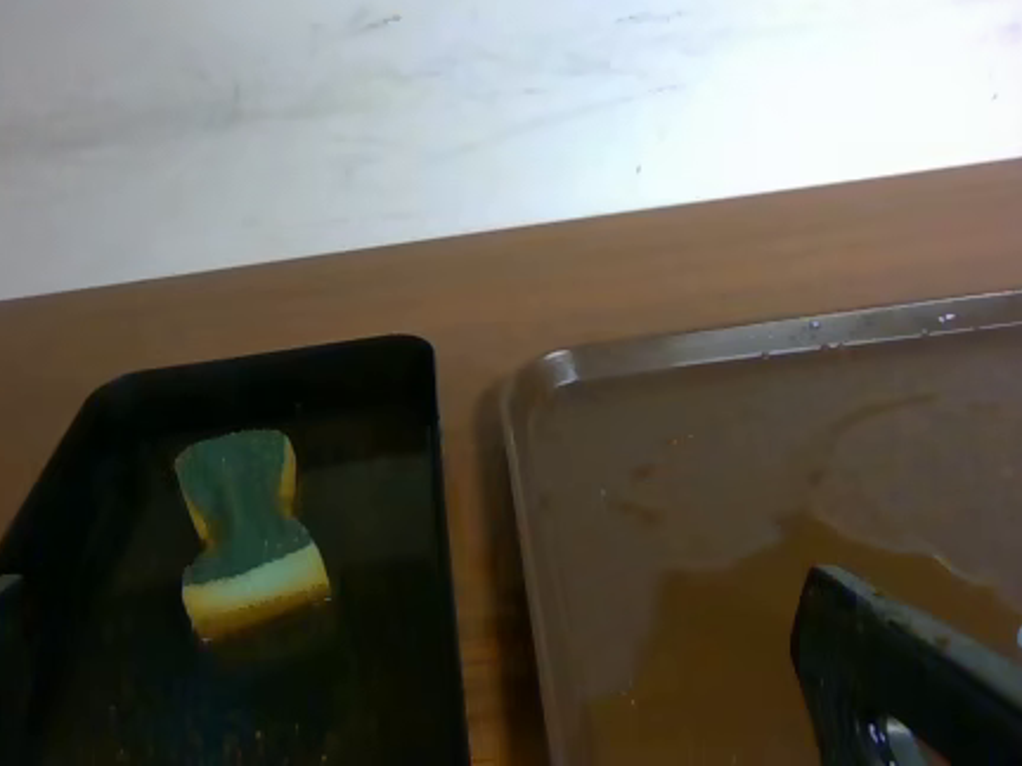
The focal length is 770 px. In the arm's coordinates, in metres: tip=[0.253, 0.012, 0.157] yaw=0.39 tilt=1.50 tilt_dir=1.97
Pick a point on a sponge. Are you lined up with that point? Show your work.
Sponge: at (256, 575)
Where the gripper would land if lowered straight down: below the image
Offset right in the image ≈ -0.085 m
Offset up in the image ≈ 0.145 m
Image right, in the arm's axes = (cos(yaw), sin(yaw)) = (cos(0.39), sin(0.39)) = (0.925, 0.380)
Image up, in the arm's axes = (-sin(yaw), cos(yaw)) = (-0.380, 0.925)
Move = offset right × image right + offset up × image up = -0.085 × (0.925, 0.380) + 0.145 × (-0.380, 0.925) = (-0.134, 0.102) m
Target = tip + move = (0.253, 0.012) + (-0.134, 0.102) = (0.119, 0.114) m
Distance to move = √((-0.134)² + 0.102²) = 0.168 m
Lined up (within 0.02 m)? 0.168 ≥ 0.02, so no
